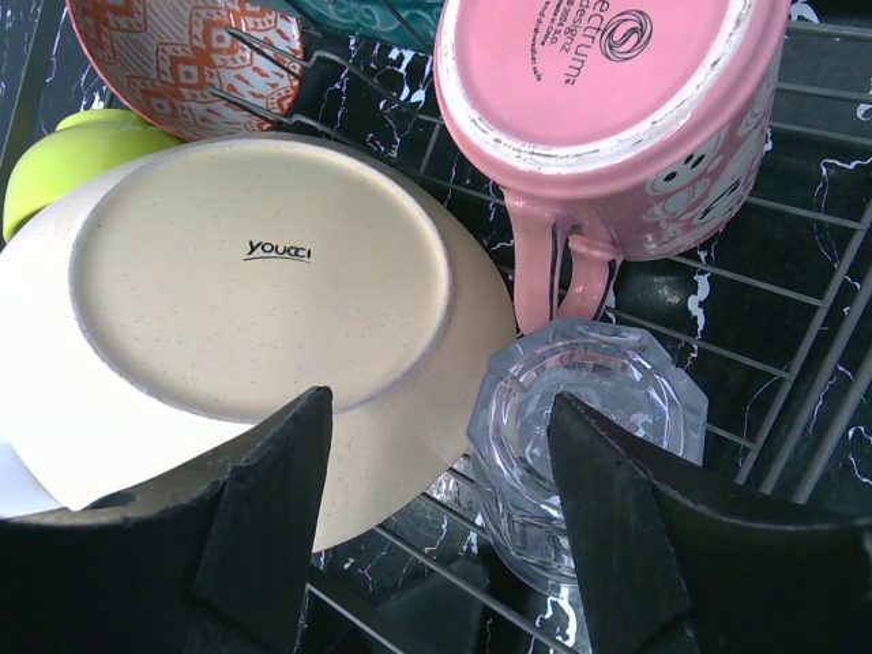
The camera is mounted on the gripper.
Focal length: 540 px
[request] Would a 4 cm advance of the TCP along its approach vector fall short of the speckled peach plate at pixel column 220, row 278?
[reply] yes
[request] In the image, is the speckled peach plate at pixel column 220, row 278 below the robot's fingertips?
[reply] No.
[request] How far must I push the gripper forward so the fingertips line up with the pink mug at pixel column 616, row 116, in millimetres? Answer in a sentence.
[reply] Along where the gripper points, the separation between its tips and the pink mug at pixel column 616, row 116 is 36 mm.
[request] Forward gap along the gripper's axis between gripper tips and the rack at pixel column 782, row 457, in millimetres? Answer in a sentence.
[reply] In the pointing direction, the distance still to close between the jaws and the rack at pixel column 782, row 457 is 20 mm.
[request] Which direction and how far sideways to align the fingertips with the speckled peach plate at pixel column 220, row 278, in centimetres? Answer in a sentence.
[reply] The left/right gap between the gripper fingers and the speckled peach plate at pixel column 220, row 278 measures 7.8 cm to the left.
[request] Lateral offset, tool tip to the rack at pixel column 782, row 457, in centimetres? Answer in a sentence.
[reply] The lateral shift required before the jaws line up with the rack at pixel column 782, row 457 is 14.4 cm to the right.
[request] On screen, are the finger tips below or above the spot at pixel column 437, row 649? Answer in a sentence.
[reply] In the photo, the finger tips are above the spot at pixel column 437, row 649.
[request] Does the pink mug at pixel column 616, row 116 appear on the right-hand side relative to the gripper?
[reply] yes
